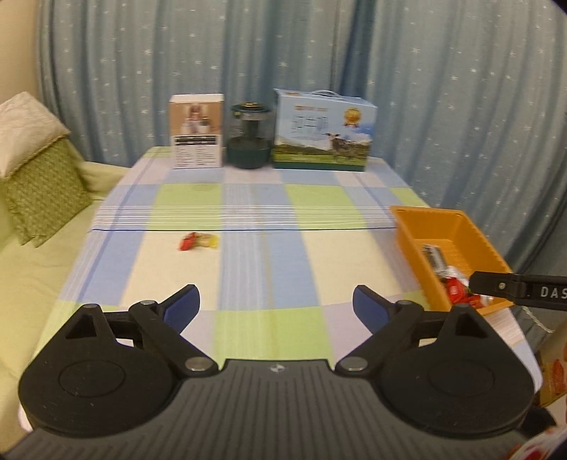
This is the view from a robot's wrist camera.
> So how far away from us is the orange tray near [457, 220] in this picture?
49.9 centimeters.
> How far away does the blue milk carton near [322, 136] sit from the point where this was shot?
67.3 centimeters.
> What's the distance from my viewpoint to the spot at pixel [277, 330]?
33.0 centimeters.
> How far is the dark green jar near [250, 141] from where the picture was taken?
66.1 centimeters.
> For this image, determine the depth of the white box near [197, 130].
61.7 centimeters.
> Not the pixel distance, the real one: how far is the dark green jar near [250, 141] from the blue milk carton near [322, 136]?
19.2 centimeters.
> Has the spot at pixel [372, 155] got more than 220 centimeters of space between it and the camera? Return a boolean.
False
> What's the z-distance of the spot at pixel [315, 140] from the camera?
67.7 centimeters.
